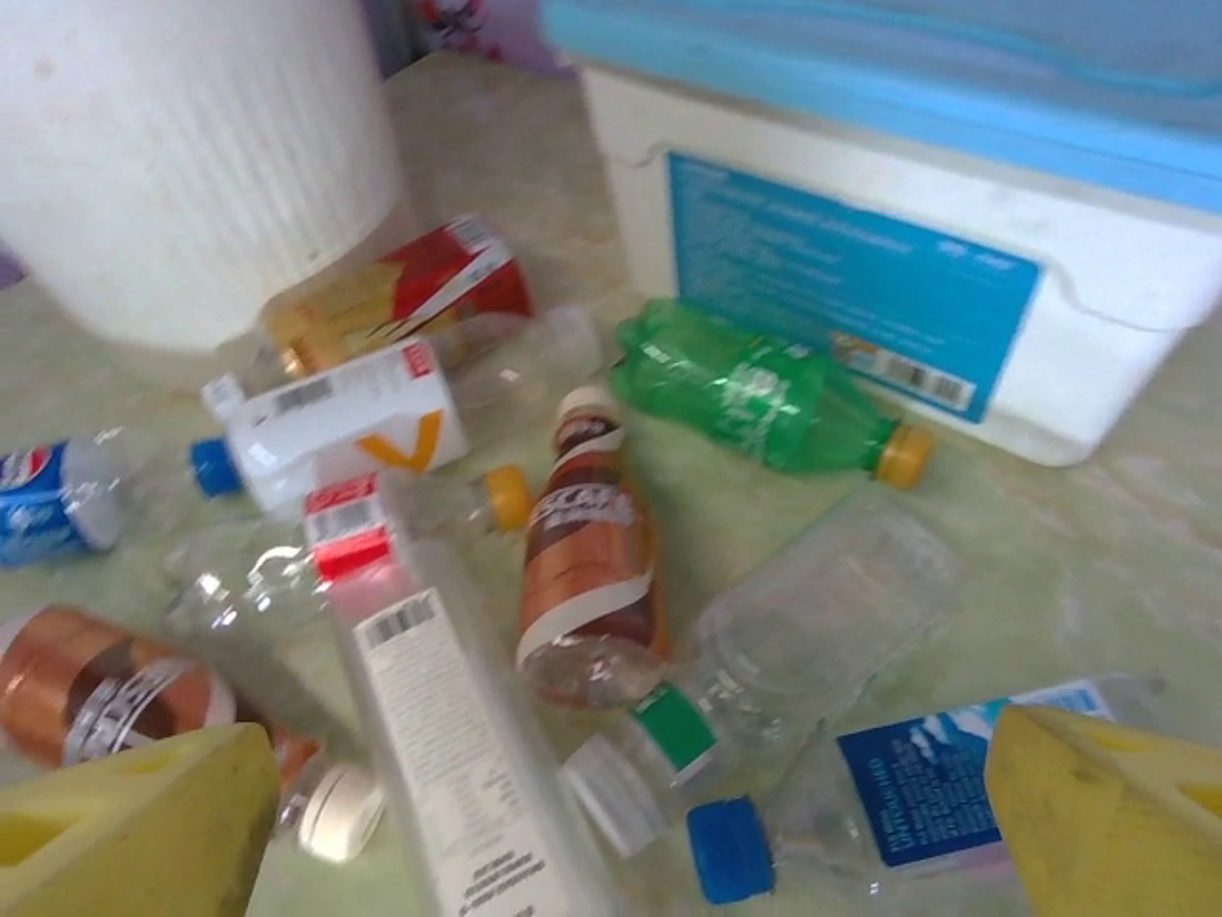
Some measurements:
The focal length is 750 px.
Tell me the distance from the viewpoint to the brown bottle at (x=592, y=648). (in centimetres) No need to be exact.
~27cm
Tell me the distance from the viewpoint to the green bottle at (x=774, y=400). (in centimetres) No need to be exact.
~34cm
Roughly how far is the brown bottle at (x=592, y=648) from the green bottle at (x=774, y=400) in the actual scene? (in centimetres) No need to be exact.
~14cm
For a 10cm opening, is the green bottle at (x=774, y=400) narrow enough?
yes
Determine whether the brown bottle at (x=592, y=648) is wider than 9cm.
no
